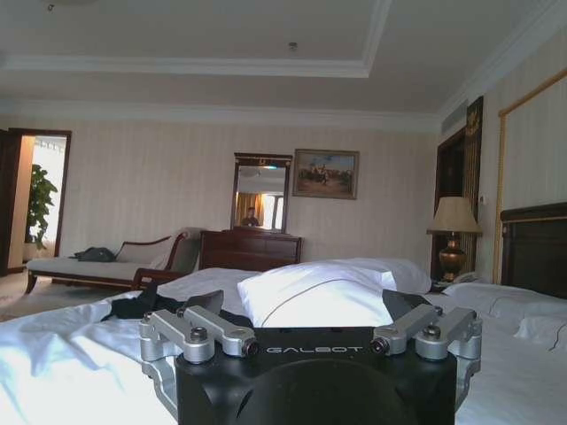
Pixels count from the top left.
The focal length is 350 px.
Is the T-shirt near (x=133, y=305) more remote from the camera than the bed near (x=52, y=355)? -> Yep
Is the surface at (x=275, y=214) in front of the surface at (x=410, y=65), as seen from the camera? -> Nope
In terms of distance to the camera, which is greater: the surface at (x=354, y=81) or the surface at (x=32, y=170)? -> The surface at (x=32, y=170)
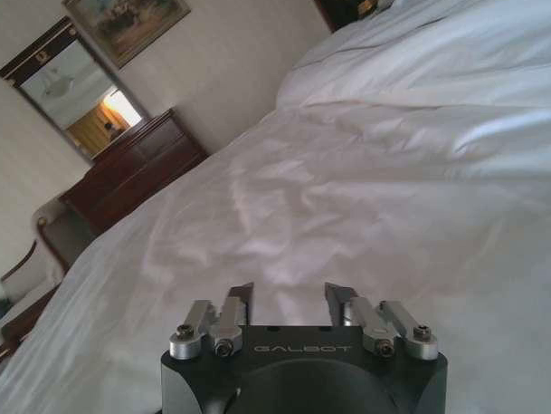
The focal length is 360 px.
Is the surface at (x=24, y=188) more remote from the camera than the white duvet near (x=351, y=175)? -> Yep
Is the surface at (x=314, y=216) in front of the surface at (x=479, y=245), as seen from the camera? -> Nope
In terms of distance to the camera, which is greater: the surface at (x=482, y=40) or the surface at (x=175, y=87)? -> The surface at (x=175, y=87)
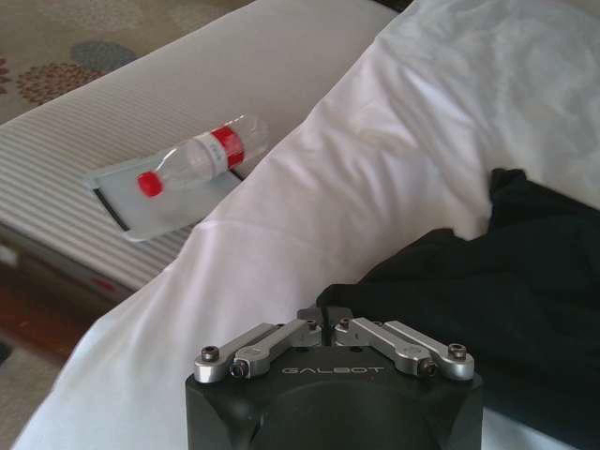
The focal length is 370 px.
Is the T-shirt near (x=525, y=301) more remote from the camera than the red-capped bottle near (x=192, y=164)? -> Nope
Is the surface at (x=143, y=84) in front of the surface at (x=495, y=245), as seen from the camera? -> Nope
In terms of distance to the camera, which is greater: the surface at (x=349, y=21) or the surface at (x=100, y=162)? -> The surface at (x=349, y=21)
